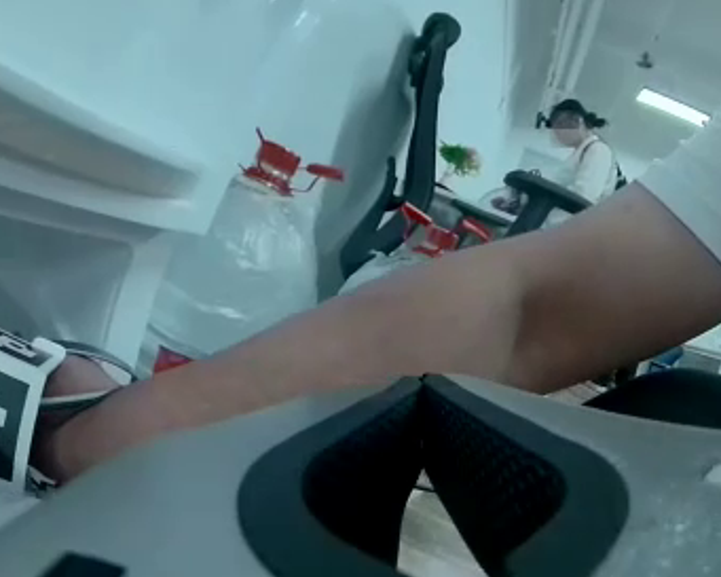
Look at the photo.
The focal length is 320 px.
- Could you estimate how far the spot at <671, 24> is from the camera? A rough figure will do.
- 1.27 m
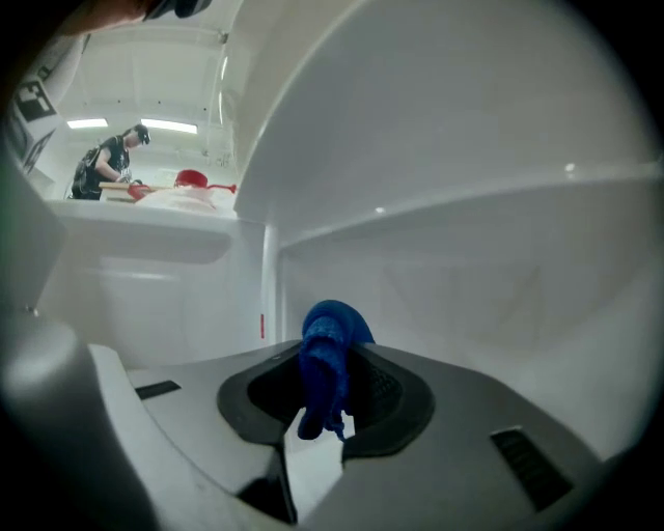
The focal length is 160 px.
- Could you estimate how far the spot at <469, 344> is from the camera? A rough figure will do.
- 0.13 m
